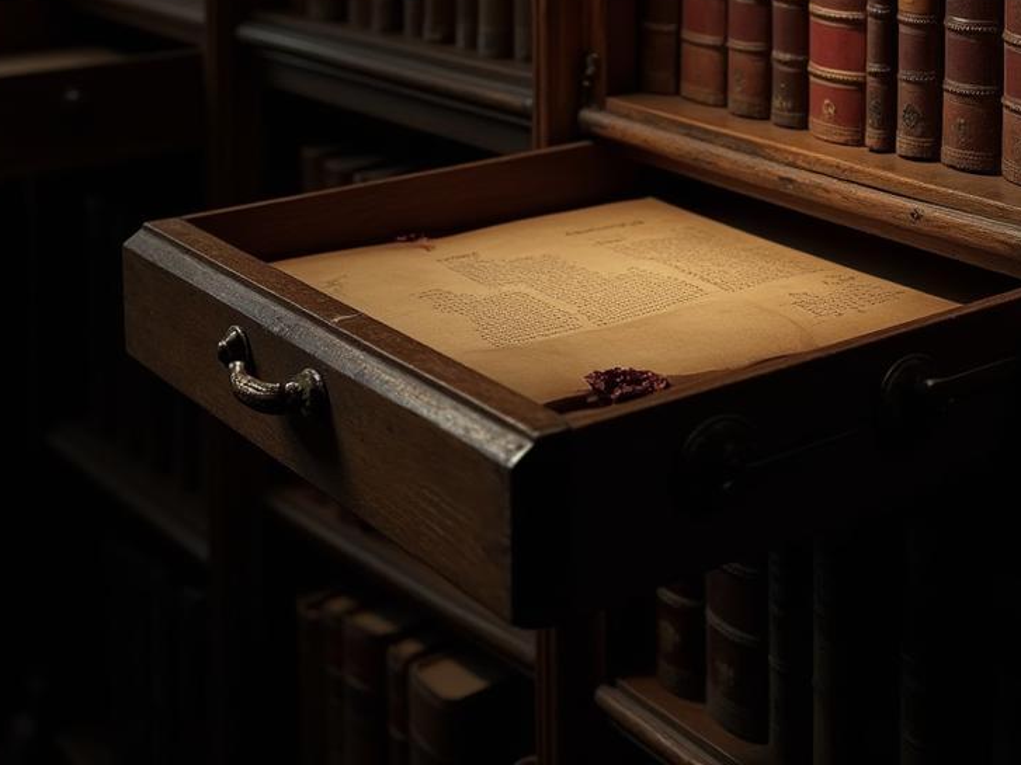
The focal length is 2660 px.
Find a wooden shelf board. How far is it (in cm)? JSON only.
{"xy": [840, 181], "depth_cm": 187.7}
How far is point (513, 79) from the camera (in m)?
2.24
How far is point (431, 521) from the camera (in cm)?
157.3
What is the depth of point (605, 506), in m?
1.53
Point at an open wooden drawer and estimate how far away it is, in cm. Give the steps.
Position in the image: (563, 459)
Edge pixels: (132, 344), (1002, 438)
Size in pixels = √((1002 - 132)² + (438 - 344)²) = 875 px
Actual size ≈ 53.5 cm
Distance from the camera = focal length · actual size / size in pixels = 2660 · 53.5 / 875 = 162.6 cm
